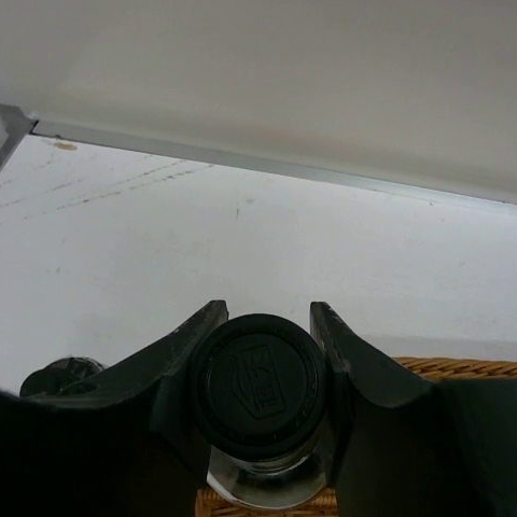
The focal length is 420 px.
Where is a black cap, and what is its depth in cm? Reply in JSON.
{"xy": [256, 374], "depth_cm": 9.3}
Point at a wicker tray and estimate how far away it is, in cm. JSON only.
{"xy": [435, 368], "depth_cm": 34.1}
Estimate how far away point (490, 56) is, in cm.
37.1
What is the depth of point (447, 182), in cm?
51.7
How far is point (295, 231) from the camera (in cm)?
47.3
